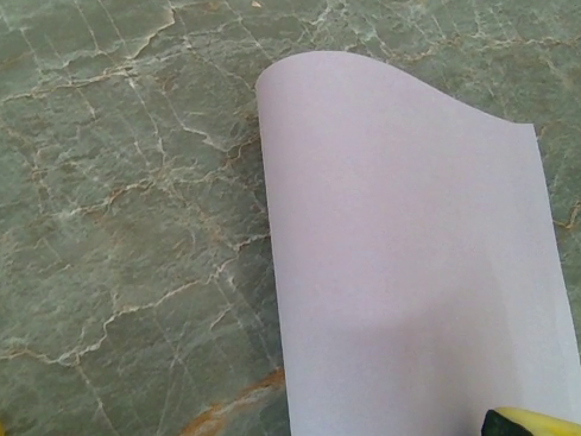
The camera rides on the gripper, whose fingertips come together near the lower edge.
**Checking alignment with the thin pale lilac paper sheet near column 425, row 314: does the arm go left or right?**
right

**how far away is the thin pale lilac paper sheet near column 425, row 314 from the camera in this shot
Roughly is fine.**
4 in

